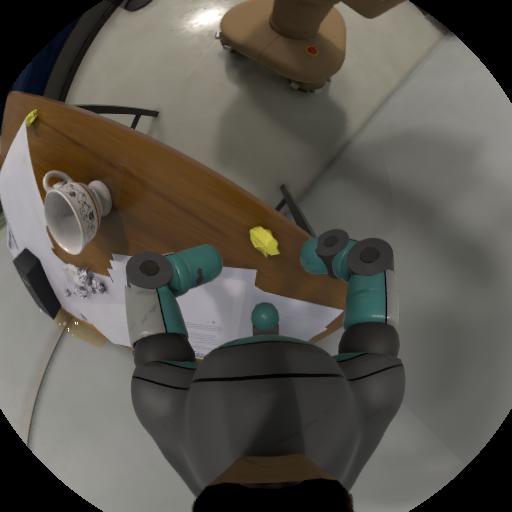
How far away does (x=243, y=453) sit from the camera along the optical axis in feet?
0.05

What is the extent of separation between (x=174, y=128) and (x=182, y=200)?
2.734 feet

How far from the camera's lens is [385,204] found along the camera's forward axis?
40.3 centimetres

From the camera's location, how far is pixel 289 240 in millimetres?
191

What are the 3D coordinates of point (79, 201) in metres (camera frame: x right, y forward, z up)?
(-0.157, 0.099, 0.049)

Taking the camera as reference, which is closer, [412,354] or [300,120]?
[412,354]

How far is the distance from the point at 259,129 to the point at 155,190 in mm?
766

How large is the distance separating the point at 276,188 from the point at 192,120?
0.56 metres

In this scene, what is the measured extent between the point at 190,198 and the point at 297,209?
47.6 cm

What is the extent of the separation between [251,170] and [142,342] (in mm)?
898

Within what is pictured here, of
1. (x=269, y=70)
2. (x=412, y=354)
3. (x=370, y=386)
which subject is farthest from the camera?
(x=269, y=70)

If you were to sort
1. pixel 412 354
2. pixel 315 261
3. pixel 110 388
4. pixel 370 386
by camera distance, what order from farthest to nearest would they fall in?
pixel 110 388 → pixel 412 354 → pixel 315 261 → pixel 370 386

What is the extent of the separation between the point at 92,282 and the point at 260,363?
34.5 centimetres

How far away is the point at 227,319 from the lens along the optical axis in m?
0.28

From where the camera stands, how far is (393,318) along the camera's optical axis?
0.156 ft

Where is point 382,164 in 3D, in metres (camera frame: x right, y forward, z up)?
(0.441, 0.459, 0.319)

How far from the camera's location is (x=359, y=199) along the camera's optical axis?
1.676 ft

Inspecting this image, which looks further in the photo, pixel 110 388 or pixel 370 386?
pixel 110 388

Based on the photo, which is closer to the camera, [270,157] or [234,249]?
[234,249]

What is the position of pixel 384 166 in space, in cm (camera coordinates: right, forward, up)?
(43.8, 44.8, 30.5)

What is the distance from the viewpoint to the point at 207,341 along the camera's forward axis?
1.085ft

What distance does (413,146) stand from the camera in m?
0.34

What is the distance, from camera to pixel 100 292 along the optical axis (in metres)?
0.23
